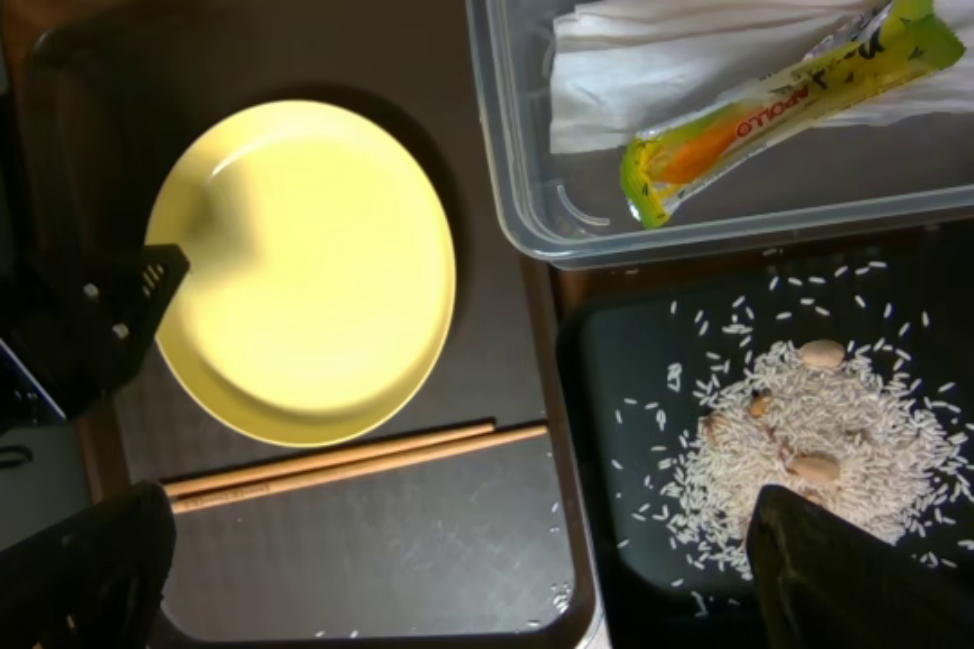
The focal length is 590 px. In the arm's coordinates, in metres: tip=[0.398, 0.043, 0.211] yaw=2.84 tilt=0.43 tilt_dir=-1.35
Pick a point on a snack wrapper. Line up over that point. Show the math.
Snack wrapper: pixel (900, 45)
Spot straight below the gripper: (548, 368)
Offset right in the picture ≈ 0.138 m
Offset up in the picture ≈ 0.136 m
Picture right, in the arm's axes = (cos(yaw), sin(yaw)) = (cos(2.84), sin(2.84)) = (-0.955, 0.297)
Picture up, in the arm's axes = (-sin(yaw), cos(yaw)) = (-0.297, -0.955)
Move = offset right × picture right + offset up × picture up = 0.138 × (-0.955, 0.297) + 0.136 × (-0.297, -0.955) = (-0.172, -0.089) m
Target = tip + move = (0.398, 0.043) + (-0.172, -0.089) = (0.226, -0.046) m
Distance to move = √((-0.172)² + (-0.089)²) = 0.194 m
Lined up to begin with (within 0.02 m)? 0.194 ≥ 0.02, so no
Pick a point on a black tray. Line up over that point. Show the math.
Black tray: pixel (956, 273)
Spot straight below the gripper: (548, 368)
Offset right in the picture ≈ 0.178 m
Offset up in the picture ≈ 0.048 m
Picture right, in the arm's axes = (cos(yaw), sin(yaw)) = (cos(2.84), sin(2.84)) = (-0.955, 0.297)
Picture up, in the arm's axes = (-sin(yaw), cos(yaw)) = (-0.297, -0.955)
Move = offset right × picture right + offset up × picture up = 0.178 × (-0.955, 0.297) + 0.048 × (-0.297, -0.955) = (-0.184, 0.007) m
Target = tip + move = (0.398, 0.043) + (-0.184, 0.007) = (0.214, 0.050) m
Distance to move = √((-0.184)² + 0.007²) = 0.184 m
Lined up to begin with (within 0.02 m)? 0.184 ≥ 0.02, so no
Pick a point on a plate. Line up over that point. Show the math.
Plate: pixel (300, 213)
Spot straight below the gripper: (548, 368)
Offset right in the picture ≈ -0.138 m
Offset up in the picture ≈ 0.082 m
Picture right, in the arm's axes = (cos(yaw), sin(yaw)) = (cos(2.84), sin(2.84)) = (-0.955, 0.297)
Picture up, in the arm's axes = (-sin(yaw), cos(yaw)) = (-0.297, -0.955)
Move = offset right × picture right + offset up × picture up = -0.138 × (-0.955, 0.297) + 0.082 × (-0.297, -0.955) = (0.107, -0.119) m
Target = tip + move = (0.398, 0.043) + (0.107, -0.119) = (0.505, -0.076) m
Distance to move = √(0.107² + (-0.119)²) = 0.160 m
Lined up to begin with (within 0.02 m)? 0.160 ≥ 0.02, so no
